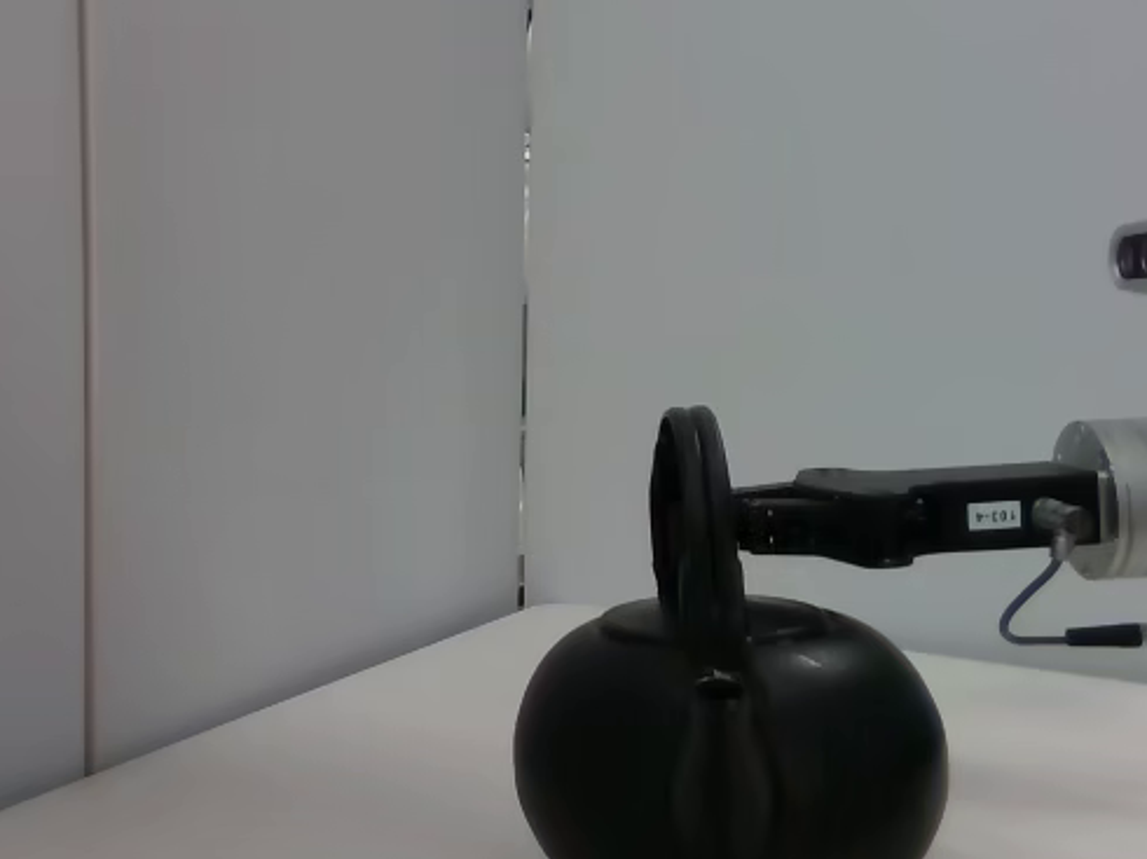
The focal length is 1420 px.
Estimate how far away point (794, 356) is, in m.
0.869
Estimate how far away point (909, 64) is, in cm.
82.2
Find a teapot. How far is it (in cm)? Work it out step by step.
Position in the image: (729, 752)
Opposite edges: (540, 844), (831, 612)
Size in pixels = sqrt((831 - 540)^2 + (844 - 612)^2) = 372 px
Actual size ≈ 11.6 cm
Depth = focal length * actual size / size in pixels = 1420 * 11.6 / 372 = 44.3 cm
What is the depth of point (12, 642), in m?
0.587
